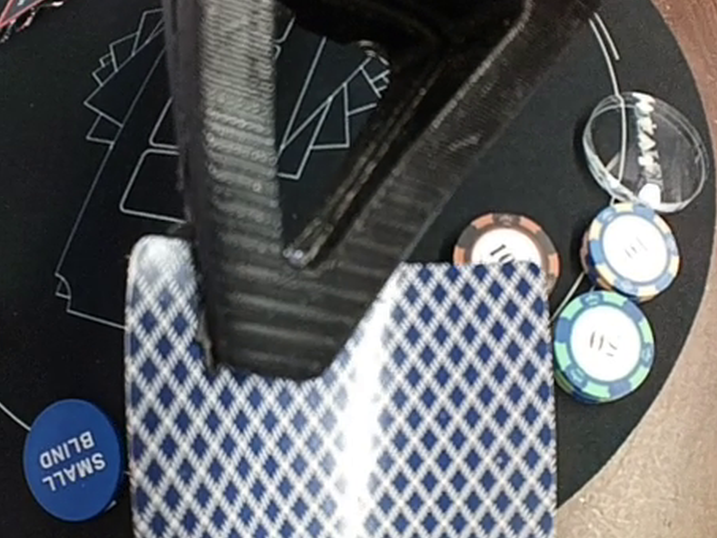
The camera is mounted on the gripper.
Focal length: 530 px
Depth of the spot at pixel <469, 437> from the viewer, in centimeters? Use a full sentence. The camera is separated from the spot at pixel <469, 437> by 6.7 cm.
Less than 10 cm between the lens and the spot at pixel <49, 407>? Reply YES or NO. NO
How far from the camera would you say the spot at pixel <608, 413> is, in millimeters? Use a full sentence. Measured from the camera, the spot at pixel <608, 413> is 176 mm away.
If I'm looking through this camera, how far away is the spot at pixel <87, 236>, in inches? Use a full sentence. Seen from the camera, the spot at pixel <87, 236> lies at a depth of 8.6 in.
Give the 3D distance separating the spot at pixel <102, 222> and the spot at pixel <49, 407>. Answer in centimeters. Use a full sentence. The distance from the spot at pixel <102, 222> to the spot at pixel <49, 407> is 8.4 cm.
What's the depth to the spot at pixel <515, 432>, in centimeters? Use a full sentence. The camera is separated from the spot at pixel <515, 432> by 6.8 cm.
